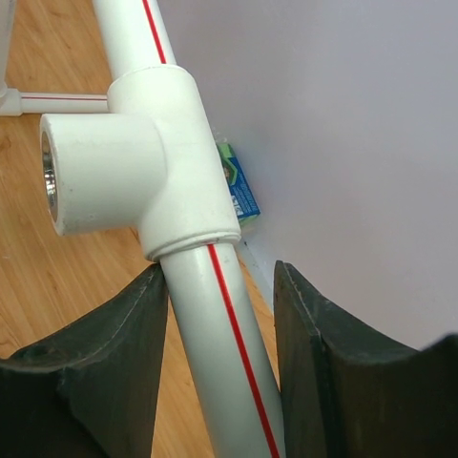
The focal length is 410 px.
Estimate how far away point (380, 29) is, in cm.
40.8
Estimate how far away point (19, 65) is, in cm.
55.5
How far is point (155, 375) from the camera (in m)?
0.122
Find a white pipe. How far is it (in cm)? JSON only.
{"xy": [213, 320], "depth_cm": 12.0}
